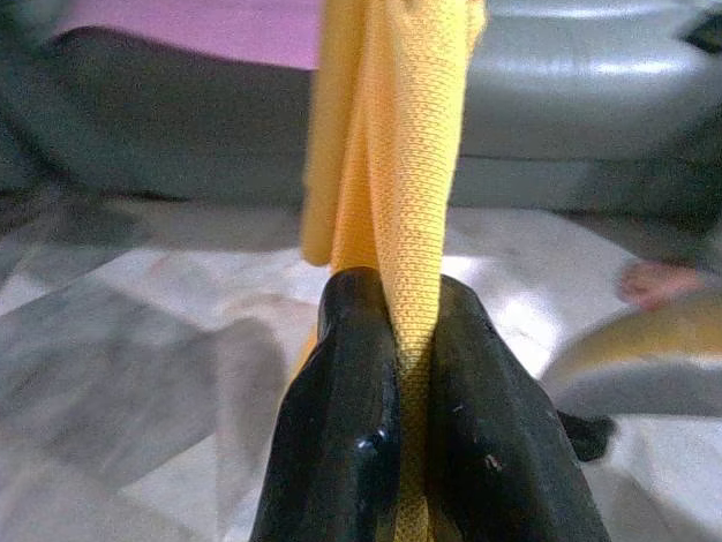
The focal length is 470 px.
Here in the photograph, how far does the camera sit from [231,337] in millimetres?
925

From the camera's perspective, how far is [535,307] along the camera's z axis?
0.98m

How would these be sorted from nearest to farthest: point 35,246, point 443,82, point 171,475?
point 443,82
point 171,475
point 35,246

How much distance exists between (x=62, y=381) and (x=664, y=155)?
1.24 m

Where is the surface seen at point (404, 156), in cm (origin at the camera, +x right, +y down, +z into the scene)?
(0.7, -1.7, 7.1)

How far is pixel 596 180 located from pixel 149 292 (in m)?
0.98

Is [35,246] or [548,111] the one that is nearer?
[548,111]

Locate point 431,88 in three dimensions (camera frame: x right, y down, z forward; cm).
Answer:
(1.1, -2.8, 7.1)

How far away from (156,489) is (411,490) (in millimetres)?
864

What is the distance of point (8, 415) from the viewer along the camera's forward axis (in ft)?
2.77

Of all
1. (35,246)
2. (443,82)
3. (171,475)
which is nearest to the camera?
(443,82)

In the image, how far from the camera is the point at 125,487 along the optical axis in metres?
0.79

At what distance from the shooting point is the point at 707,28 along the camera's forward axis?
844 millimetres

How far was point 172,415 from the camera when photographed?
84.6 cm

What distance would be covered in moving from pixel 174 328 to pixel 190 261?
0.16 meters

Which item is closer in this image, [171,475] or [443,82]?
[443,82]

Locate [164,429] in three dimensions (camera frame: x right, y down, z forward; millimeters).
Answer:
(-350, 282, 835)

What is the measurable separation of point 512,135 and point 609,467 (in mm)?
617

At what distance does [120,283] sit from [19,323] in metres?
0.20

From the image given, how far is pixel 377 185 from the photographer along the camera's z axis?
0.258ft

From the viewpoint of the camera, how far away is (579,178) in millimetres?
990

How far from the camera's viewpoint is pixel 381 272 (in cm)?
7.7

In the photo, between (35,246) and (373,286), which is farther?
(35,246)
